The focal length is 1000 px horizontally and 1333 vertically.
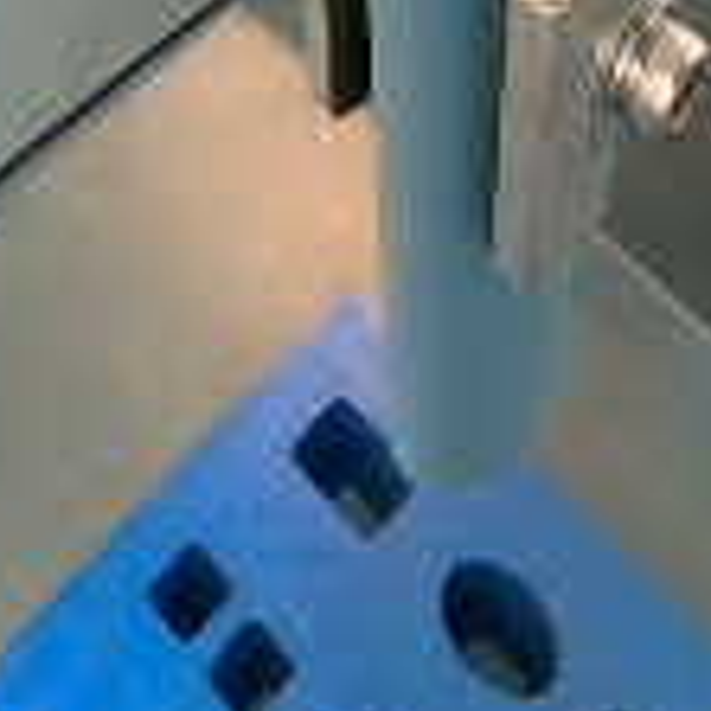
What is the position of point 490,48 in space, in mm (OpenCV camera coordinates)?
(17, -28, 121)

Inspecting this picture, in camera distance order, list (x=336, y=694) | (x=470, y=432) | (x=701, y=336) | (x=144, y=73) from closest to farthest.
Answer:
(x=470, y=432), (x=336, y=694), (x=701, y=336), (x=144, y=73)

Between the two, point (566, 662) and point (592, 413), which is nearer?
point (566, 662)

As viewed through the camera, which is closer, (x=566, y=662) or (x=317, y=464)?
(x=566, y=662)

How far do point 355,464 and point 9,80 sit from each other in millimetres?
246

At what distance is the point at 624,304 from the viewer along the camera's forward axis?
1.529 ft

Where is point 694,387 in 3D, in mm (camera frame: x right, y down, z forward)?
(153, 11, 444)

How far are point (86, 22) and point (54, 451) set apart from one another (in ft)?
0.62

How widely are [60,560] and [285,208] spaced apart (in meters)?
0.17

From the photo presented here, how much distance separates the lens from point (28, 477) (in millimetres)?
437

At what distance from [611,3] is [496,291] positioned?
52mm

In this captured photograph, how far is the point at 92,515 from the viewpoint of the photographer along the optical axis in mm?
427

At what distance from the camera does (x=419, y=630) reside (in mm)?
344

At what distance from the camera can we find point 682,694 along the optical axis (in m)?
0.33

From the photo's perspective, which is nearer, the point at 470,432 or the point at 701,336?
the point at 470,432

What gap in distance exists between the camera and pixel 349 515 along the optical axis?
1.378 feet

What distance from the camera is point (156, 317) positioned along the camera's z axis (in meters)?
0.47

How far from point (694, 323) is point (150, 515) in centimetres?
25.6

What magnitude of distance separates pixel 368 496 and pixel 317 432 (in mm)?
40

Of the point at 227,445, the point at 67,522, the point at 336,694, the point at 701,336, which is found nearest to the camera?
the point at 336,694

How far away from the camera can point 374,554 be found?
35.8cm

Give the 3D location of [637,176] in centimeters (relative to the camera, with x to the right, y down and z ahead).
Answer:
(13.2, -6.3, 46.0)

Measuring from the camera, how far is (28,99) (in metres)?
0.52
